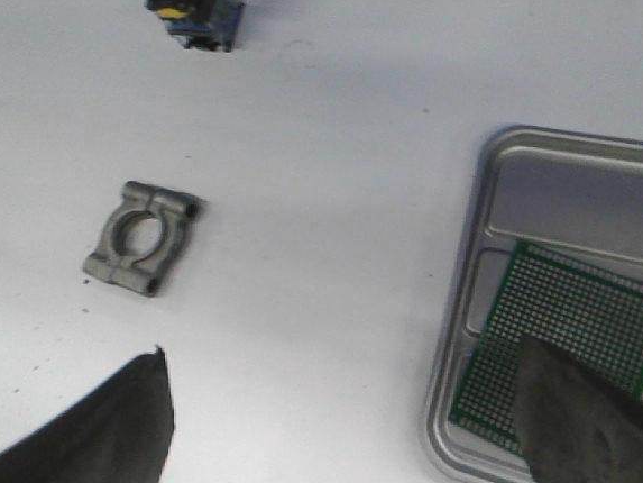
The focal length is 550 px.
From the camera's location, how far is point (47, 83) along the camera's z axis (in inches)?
13.22

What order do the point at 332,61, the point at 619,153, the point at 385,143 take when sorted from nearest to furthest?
the point at 619,153 → the point at 385,143 → the point at 332,61

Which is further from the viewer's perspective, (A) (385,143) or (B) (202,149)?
(B) (202,149)

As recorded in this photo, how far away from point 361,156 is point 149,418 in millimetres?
189

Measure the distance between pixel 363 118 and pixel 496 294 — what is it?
0.109 metres

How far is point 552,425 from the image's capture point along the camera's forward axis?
9.8 centimetres

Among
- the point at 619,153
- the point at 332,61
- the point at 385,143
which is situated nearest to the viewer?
the point at 619,153

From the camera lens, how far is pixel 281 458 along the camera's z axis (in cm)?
23.6

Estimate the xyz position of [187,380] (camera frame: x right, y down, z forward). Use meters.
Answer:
(-0.061, 0.064, 0.257)

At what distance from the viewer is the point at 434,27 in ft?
0.922

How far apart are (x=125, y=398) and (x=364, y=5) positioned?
259 millimetres

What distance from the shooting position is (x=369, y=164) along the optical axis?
0.877ft

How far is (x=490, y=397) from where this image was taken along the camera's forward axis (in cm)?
21.9

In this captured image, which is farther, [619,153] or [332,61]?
[332,61]

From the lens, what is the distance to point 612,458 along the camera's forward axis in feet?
0.261

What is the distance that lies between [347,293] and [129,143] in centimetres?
15.2

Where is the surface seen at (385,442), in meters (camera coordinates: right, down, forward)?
(0.026, 0.082, 0.227)

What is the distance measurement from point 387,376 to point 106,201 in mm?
176

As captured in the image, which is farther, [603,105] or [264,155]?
[264,155]

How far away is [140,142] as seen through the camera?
1.002 ft

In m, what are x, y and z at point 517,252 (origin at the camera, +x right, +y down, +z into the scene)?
(0.083, 0.005, 0.234)

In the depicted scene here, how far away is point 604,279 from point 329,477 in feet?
0.452

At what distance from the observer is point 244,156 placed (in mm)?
286
